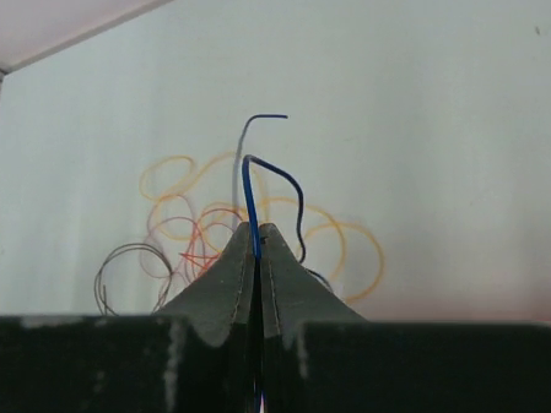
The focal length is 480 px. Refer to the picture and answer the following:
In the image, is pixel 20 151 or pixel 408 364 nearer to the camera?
pixel 408 364

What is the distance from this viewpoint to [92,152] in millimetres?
744

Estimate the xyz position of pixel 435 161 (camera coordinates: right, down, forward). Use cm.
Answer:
(16.0, -4.6, 48.4)

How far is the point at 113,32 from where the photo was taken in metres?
0.798

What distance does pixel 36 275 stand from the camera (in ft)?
2.427

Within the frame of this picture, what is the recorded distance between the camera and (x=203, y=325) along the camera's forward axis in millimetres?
73

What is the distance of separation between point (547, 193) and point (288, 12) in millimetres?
383

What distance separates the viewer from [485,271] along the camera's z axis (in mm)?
439

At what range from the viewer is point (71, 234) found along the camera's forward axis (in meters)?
0.721

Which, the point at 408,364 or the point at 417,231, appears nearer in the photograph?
the point at 408,364

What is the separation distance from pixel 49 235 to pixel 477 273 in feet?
2.032

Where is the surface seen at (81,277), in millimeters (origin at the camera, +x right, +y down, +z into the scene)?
(-279, 102, 688)

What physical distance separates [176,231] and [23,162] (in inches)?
15.54

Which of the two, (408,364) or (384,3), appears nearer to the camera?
(408,364)

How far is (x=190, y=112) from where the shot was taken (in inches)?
26.10

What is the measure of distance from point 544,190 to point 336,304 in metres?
0.415

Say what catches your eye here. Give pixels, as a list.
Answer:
- dark cable [248,186]

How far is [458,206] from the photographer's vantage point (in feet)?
1.518
